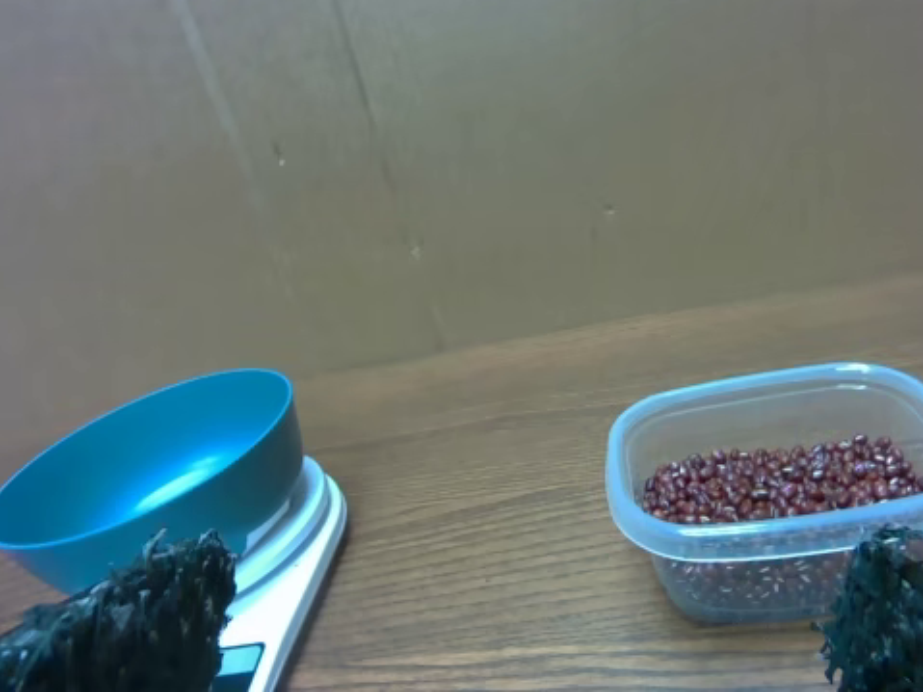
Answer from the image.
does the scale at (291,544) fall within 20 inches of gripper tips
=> Yes.
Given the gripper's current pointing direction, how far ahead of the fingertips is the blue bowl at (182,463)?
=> 11.2 inches.
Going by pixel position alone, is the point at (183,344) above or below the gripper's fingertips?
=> Above.
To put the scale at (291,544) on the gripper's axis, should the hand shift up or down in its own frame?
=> Down.
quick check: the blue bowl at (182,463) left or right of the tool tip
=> Left.
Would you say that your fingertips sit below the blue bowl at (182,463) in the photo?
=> Yes.
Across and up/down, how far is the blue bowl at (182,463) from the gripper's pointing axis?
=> Left by 9.9 inches, down by 7.3 inches.
